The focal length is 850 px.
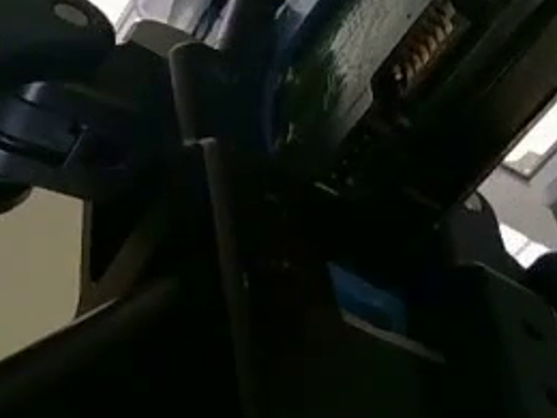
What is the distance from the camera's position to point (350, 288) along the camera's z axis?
0.110 meters

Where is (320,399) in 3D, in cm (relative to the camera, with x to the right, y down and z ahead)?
(0.4, 1.6, 7.7)

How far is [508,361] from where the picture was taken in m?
0.091

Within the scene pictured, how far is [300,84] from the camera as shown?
0.129m

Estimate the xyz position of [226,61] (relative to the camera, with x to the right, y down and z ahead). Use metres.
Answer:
(-0.008, -0.023, 0.131)

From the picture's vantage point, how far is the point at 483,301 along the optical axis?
3.94 inches

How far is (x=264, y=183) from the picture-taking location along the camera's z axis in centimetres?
10.1

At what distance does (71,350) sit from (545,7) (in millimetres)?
64

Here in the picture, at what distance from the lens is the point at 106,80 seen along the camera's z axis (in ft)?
0.365

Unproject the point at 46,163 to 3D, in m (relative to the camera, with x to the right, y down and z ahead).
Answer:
(-0.030, -0.006, 0.110)

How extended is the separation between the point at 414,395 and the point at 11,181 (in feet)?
0.186

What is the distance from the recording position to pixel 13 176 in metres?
0.109

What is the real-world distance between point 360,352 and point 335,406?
0.049 ft

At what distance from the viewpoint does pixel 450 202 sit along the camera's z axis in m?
0.113

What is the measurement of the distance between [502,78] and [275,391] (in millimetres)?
50

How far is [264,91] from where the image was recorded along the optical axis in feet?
0.431

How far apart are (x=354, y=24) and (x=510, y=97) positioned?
2.8 cm

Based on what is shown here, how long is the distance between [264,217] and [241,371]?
0.023 m
